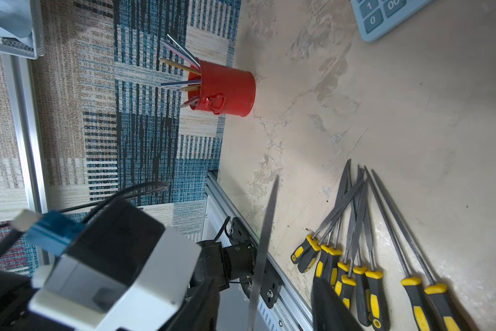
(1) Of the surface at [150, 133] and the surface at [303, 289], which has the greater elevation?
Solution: The surface at [150, 133] is higher.
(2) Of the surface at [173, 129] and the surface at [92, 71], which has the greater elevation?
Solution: The surface at [92, 71] is higher.
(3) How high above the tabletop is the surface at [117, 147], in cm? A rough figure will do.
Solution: Its height is 25 cm.
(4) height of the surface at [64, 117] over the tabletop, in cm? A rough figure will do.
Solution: It's 34 cm up.
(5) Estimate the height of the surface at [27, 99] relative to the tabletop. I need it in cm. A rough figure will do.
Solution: Its height is 39 cm.
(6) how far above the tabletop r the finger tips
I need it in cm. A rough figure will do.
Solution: I'd estimate 19 cm.
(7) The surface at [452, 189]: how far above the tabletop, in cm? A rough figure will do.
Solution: Its height is 0 cm.
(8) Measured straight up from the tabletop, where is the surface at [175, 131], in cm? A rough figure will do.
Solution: It's 11 cm up.
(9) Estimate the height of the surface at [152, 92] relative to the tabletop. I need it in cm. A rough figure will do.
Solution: It's 17 cm up.
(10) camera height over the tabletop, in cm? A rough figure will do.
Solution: The camera is at 24 cm.
